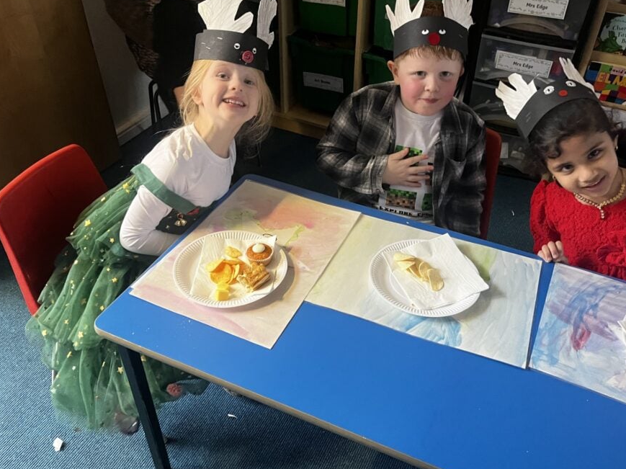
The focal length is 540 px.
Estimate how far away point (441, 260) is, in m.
1.119
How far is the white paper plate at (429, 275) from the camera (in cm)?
108.3
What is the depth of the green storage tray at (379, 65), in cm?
248.6
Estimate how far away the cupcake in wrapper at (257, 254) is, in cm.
111.2
